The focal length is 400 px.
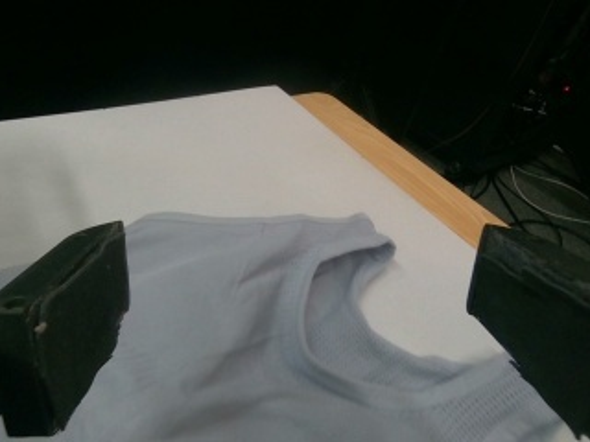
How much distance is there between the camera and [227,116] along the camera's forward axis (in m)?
0.503

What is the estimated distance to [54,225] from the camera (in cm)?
31.9

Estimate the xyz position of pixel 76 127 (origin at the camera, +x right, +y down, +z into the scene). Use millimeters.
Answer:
(-246, -105, 428)

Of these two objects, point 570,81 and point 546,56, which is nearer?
point 546,56

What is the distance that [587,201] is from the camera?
1773 mm

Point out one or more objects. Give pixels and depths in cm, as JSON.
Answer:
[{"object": "neckline", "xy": [329, 304], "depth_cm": 29.4}]

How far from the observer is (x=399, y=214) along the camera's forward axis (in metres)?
0.416

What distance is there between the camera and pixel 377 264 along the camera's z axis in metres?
0.339

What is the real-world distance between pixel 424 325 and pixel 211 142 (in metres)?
0.293

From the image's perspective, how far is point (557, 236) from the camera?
154.7 cm

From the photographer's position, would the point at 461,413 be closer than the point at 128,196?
Yes

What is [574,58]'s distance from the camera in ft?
5.653

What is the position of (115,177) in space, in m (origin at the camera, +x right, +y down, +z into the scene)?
(-0.177, -0.043, 0.378)

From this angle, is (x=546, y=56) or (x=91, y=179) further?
(x=546, y=56)

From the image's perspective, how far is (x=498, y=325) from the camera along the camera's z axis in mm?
88

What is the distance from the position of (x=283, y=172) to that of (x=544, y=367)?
372 millimetres

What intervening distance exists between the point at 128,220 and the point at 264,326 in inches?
6.60

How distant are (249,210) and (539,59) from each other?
1459 mm
